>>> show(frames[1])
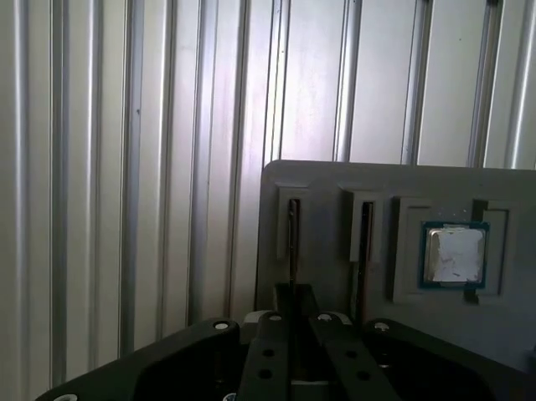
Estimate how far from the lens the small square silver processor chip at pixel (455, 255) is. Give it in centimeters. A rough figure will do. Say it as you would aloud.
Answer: Seventeen centimetres.
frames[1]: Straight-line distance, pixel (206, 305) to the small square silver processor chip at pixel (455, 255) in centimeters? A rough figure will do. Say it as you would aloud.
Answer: Fourteen centimetres.
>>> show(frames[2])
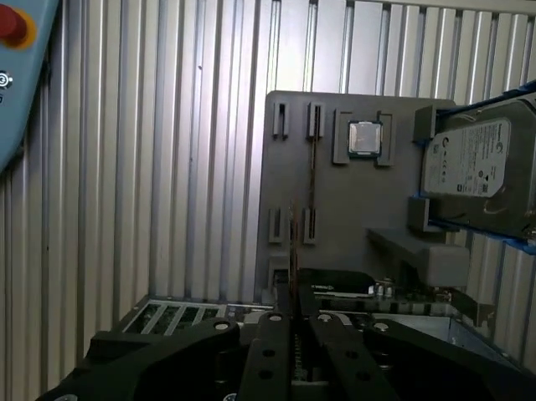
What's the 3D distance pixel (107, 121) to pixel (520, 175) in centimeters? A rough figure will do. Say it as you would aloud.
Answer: Thirty-seven centimetres.
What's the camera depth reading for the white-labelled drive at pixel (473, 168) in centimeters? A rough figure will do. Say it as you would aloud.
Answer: Twenty-seven centimetres.
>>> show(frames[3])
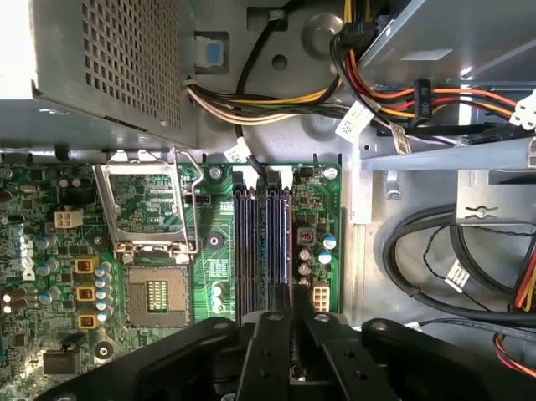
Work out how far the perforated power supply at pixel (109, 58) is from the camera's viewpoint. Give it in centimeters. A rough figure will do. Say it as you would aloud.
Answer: Ten centimetres.
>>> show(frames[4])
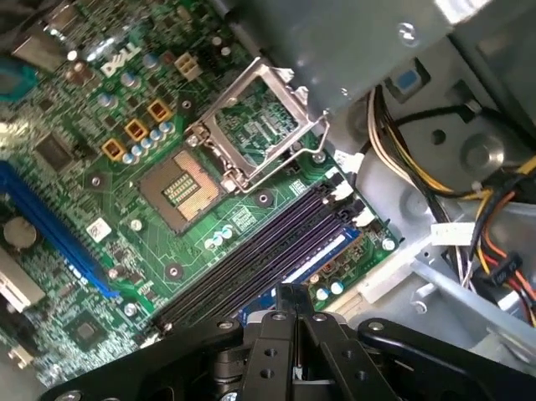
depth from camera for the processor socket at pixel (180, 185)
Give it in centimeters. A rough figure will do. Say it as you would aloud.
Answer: Twenty-one centimetres.
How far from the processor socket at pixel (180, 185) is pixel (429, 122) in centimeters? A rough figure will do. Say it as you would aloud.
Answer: Seventeen centimetres.
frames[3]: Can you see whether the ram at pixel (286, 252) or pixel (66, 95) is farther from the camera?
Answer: The ram at pixel (286, 252).
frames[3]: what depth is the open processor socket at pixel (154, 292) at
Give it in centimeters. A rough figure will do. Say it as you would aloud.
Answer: Twenty-one centimetres.
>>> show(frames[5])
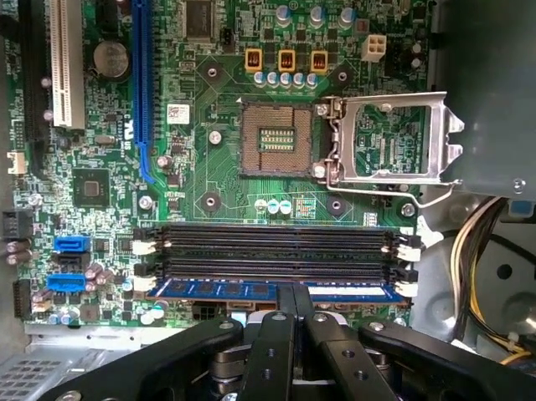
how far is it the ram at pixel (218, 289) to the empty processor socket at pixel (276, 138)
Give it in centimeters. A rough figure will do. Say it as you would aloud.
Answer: Nine centimetres.
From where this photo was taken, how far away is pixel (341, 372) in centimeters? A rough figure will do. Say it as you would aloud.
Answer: Eight centimetres.
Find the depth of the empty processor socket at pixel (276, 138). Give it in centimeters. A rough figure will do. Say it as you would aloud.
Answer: Nineteen centimetres.
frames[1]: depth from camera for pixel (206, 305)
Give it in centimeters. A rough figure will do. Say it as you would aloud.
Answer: Nineteen centimetres.
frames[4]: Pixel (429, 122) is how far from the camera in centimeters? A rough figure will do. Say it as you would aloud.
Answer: Twenty-two centimetres.
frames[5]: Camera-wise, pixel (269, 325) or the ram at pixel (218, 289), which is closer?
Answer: Pixel (269, 325).
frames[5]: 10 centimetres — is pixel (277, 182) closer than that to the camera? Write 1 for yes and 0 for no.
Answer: 0
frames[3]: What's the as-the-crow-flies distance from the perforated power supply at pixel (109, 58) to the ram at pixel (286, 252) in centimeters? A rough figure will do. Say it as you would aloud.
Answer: Fourteen centimetres.
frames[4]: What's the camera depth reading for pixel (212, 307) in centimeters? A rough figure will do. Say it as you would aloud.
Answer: Twenty-one centimetres.
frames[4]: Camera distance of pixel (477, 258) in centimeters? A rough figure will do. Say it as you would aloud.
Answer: Nineteen centimetres.
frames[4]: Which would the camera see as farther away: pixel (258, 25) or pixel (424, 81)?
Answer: Pixel (424, 81).
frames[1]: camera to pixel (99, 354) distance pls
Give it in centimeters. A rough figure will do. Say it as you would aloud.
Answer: Twenty centimetres.
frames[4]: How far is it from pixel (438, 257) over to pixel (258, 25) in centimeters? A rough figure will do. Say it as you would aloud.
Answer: Eighteen centimetres.
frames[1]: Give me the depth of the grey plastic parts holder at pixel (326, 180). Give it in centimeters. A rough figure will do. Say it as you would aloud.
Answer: Eighteen centimetres.
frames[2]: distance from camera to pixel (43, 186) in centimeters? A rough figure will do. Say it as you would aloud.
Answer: Thirty-five centimetres.
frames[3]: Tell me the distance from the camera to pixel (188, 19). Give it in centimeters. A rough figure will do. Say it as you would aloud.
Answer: Nineteen centimetres.
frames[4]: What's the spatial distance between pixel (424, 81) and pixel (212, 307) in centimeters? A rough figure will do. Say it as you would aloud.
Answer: Twenty centimetres.
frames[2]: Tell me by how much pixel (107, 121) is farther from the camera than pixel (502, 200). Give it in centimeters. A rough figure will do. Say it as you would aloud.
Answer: Eleven centimetres.
